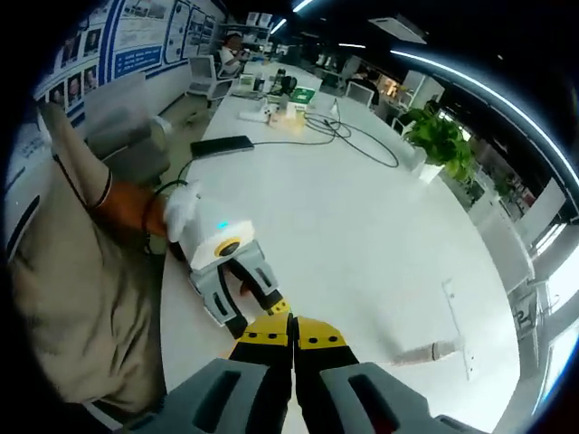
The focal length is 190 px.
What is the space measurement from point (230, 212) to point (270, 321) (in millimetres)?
102

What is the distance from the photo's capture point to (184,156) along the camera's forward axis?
1388mm

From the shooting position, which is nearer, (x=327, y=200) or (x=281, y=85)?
(x=327, y=200)

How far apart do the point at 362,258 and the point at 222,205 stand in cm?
27.5

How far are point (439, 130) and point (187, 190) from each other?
78.7 centimetres

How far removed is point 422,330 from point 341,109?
1237 millimetres

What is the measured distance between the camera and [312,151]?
1.798ft

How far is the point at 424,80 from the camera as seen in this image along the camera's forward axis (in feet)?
9.310

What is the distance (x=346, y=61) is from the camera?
351.9 centimetres

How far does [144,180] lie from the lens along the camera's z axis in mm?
713

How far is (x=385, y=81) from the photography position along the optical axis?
3.482 m

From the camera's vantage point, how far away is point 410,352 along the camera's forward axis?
0.678ft

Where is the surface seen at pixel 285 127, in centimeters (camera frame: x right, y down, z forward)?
(-4.3, -31.3, 57.8)

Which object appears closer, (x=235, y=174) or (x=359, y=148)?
(x=235, y=174)

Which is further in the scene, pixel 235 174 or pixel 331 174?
pixel 331 174

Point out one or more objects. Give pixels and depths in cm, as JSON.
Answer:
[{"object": "plant", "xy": [439, 145], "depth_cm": 53.3}, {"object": "dark phone", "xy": [222, 145], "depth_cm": 42.6}]

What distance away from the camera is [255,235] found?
30.7 centimetres

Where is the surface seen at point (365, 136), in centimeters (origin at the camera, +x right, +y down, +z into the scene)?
(32.8, -41.6, 82.5)
